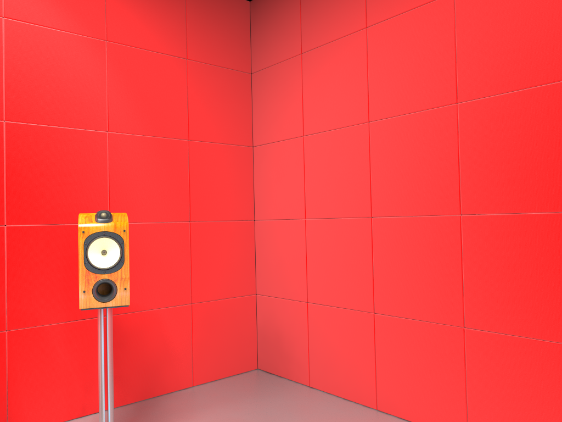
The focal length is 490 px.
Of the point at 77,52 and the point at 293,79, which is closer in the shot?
the point at 77,52

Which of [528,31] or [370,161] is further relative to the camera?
[370,161]

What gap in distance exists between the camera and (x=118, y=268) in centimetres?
209

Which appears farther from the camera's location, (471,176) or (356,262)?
(356,262)

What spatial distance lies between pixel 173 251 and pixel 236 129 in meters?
0.91

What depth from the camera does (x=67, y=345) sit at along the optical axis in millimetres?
2488

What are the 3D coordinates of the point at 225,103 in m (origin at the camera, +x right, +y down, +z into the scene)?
(-0.36, -0.70, 3.17)

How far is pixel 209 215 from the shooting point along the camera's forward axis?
3069 millimetres

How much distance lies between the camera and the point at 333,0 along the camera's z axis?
108 inches

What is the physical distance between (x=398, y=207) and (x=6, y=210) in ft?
6.22

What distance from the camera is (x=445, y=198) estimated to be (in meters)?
2.22

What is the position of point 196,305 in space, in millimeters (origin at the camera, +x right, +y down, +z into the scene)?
(-520, 580, 2984)

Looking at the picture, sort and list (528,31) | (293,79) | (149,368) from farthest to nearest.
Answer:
(293,79) > (149,368) > (528,31)

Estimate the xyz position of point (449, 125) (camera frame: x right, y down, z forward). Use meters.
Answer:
(0.76, -0.39, 2.21)

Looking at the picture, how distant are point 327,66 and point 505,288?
1527mm

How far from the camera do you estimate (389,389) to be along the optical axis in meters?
2.46

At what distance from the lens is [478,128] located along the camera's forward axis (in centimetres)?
211

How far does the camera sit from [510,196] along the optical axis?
2002 millimetres

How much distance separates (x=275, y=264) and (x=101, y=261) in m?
1.29

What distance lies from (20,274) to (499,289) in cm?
220

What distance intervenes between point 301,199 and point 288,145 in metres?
0.36

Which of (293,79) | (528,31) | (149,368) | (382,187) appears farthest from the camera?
(293,79)

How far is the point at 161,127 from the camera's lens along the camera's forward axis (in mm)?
2865
